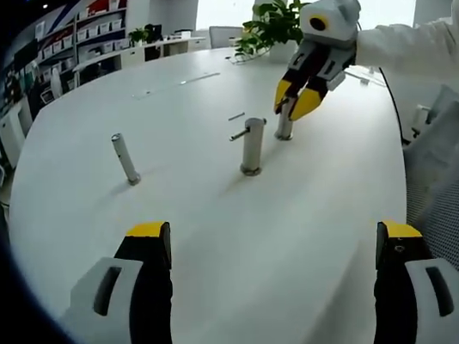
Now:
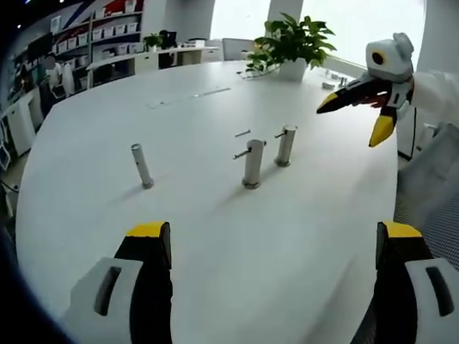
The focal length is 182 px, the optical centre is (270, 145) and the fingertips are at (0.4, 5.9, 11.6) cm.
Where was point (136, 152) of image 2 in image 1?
[117, 143]
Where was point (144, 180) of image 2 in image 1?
[130, 175]
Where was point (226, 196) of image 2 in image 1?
[223, 186]
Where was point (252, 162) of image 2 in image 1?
[251, 144]
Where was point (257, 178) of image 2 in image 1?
[257, 163]
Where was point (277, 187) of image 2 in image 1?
[280, 171]
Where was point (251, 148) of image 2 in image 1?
[249, 127]
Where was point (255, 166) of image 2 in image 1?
[255, 149]
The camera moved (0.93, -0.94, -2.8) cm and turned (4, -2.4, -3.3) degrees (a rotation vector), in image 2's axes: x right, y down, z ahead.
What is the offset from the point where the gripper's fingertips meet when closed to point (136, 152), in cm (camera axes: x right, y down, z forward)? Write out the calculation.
Same point in image 1: (117, 143)
Lens distortion: too large to triangulate
Depth ~ 17.2 cm
Right of the camera ~ -15.8 cm
Down from the camera ~ 0.8 cm
From the fingertips = (right, down, depth) - fingertips = (-15.8, 0.8, 17.2) - (0.4, 5.9, 11.6) = (-16.2, -5.1, 5.6) cm
Would the fingertips close on that exact spot? no
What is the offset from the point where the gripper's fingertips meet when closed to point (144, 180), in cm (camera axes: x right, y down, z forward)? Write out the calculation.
Same point in image 1: (130, 175)
Lens distortion: too large to triangulate
Depth ~ 19.6 cm
Right of the camera ~ -16.7 cm
Down from the camera ~ 4.6 cm
From the fingertips = (right, down, depth) - fingertips = (-16.7, 4.6, 19.6) - (0.4, 5.9, 11.6) = (-17.1, -1.3, 8.0) cm
Would the fingertips close on that exact spot? no
